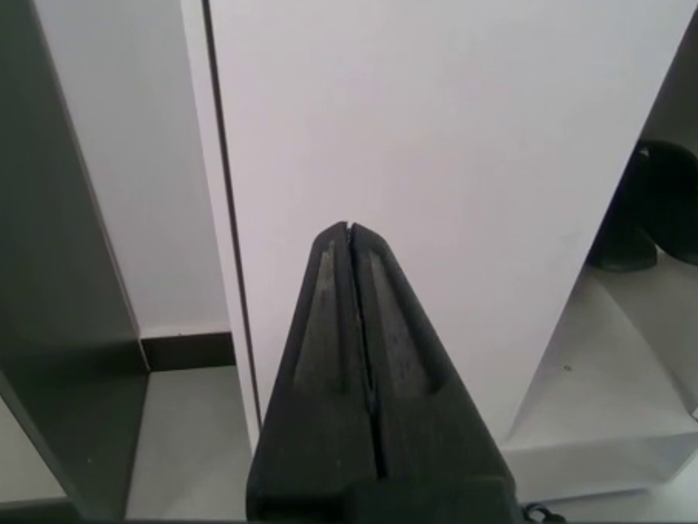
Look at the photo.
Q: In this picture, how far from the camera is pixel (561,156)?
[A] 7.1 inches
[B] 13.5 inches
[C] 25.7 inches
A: [B]
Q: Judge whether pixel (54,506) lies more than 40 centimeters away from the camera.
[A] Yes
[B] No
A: [A]
